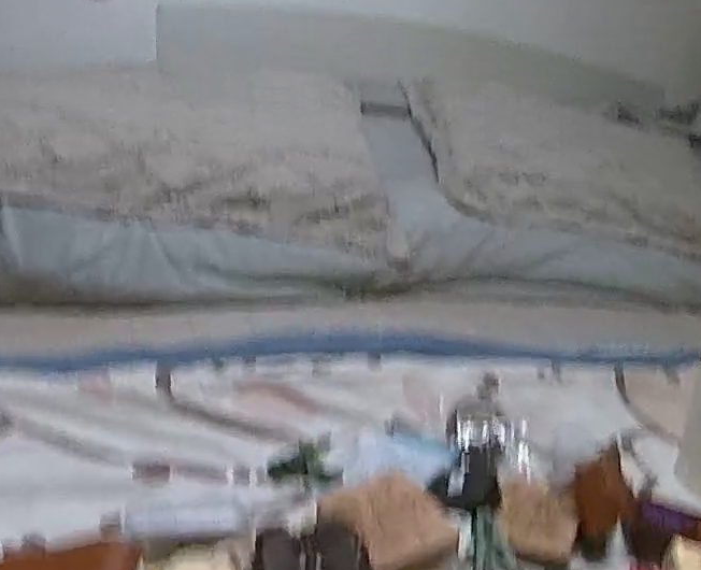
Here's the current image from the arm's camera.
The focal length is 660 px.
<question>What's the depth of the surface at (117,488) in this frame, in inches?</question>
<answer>15.1</answer>
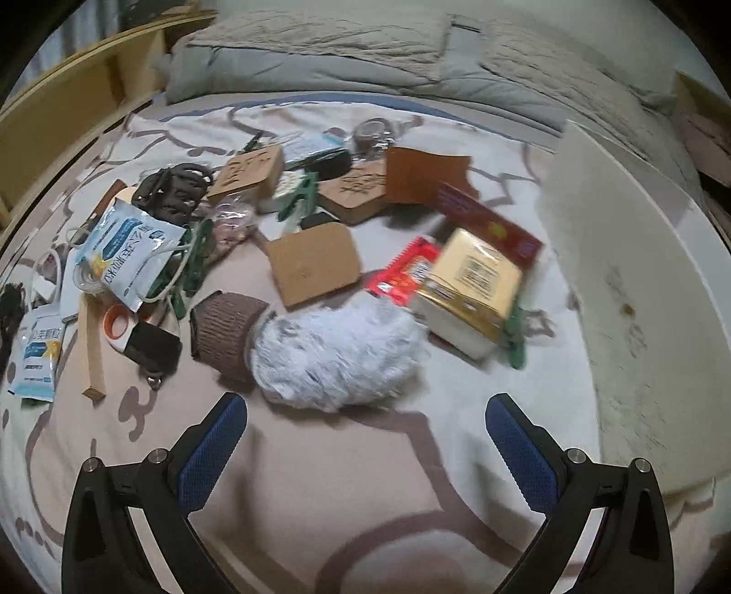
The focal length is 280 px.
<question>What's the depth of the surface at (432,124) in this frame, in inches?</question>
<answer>11.8</answer>
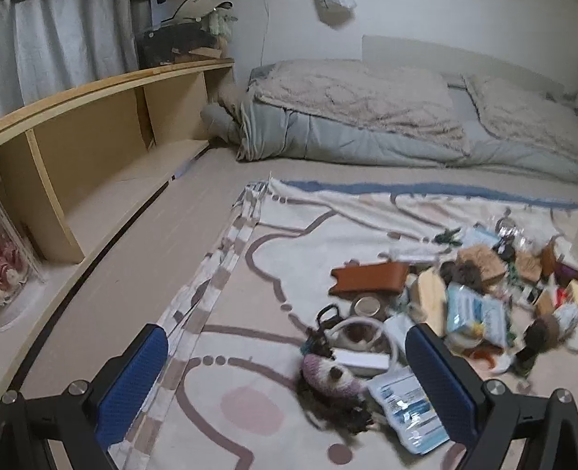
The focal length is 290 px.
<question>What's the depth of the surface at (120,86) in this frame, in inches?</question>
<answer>17.7</answer>
